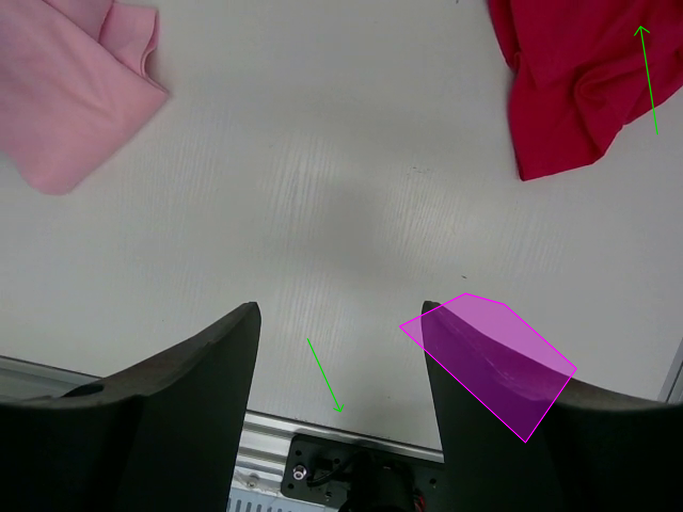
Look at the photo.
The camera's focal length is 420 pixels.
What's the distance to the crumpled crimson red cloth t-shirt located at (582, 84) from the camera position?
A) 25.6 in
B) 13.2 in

B

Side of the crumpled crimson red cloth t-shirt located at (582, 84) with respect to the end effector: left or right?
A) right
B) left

A

